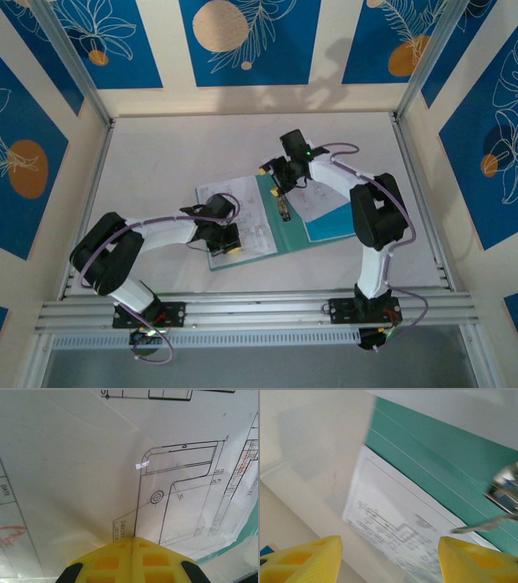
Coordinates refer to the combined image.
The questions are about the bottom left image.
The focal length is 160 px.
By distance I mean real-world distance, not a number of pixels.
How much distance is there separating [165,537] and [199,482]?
5.0 cm

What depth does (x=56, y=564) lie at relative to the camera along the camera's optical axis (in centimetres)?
9.3

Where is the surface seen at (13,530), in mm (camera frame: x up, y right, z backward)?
(-21, -54, -74)

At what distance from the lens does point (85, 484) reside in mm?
76

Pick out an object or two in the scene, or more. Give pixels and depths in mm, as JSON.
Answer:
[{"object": "white printed paper sheet", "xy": [81, 470], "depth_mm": 73}]

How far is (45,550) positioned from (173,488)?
83 millimetres

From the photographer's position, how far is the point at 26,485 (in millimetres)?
67

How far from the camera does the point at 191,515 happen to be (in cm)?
12.4

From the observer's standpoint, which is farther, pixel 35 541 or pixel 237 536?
pixel 237 536

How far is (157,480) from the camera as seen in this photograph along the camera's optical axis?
0.093 meters

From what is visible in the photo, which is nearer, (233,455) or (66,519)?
(66,519)

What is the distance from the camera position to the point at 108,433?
0.229ft

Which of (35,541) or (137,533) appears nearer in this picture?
(35,541)

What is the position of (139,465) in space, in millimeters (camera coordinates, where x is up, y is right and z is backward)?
(11, 5, -83)

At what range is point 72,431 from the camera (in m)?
0.064

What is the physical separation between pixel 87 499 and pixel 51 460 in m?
0.026

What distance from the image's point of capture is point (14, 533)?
75 mm
